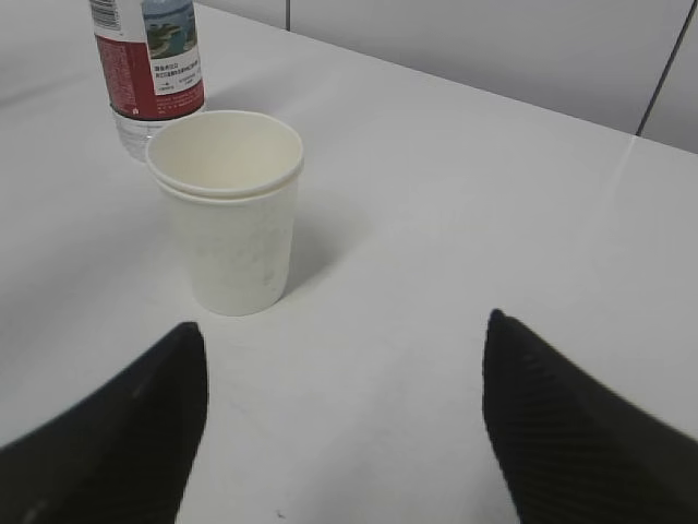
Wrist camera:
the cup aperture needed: 63 mm
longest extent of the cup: 106 mm
